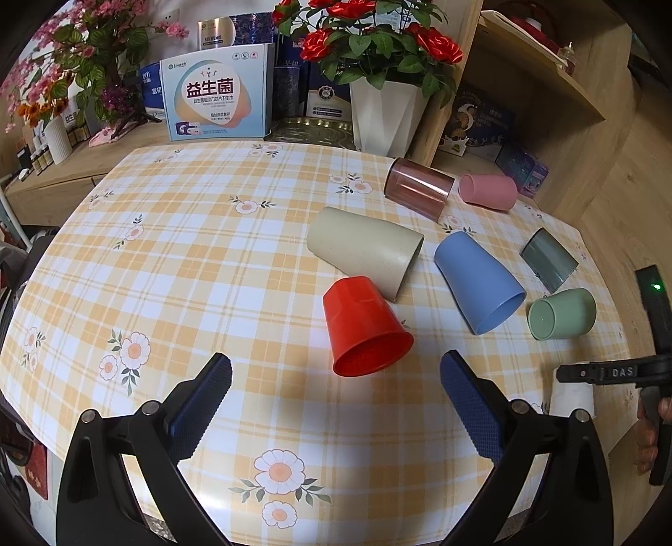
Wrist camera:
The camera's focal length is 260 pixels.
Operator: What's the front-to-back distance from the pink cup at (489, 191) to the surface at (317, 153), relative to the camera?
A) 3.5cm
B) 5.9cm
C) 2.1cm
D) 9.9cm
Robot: B)
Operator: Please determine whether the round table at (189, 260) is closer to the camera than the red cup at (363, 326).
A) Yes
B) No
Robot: B)
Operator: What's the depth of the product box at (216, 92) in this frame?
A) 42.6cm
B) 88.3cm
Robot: A)
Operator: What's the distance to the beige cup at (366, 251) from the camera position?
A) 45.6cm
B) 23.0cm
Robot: B)
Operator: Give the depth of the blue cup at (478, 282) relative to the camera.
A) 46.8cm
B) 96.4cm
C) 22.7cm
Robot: C)
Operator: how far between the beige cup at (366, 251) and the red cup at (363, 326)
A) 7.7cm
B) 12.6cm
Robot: A)
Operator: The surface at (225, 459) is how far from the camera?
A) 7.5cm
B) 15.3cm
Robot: B)
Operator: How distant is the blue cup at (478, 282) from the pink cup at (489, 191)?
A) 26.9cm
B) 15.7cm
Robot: A)
